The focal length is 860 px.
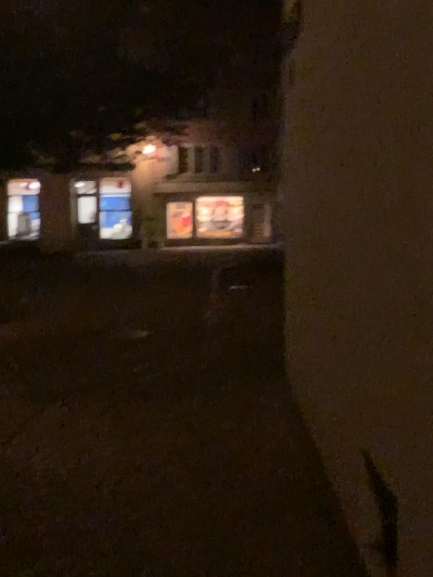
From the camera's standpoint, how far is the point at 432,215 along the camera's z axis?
2.02 metres

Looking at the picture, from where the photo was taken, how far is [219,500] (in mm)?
4246

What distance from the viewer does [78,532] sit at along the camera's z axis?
389 centimetres

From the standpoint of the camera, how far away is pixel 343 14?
303cm

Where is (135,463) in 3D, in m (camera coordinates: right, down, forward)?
(-0.45, 0.98, 4.80)

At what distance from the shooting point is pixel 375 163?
2.59m

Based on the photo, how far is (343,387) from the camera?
320 cm

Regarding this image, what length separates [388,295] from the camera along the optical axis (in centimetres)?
249

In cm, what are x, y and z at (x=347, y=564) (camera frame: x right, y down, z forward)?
(50, 105, 337)

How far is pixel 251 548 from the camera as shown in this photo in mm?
3690

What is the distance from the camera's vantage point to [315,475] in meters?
4.27
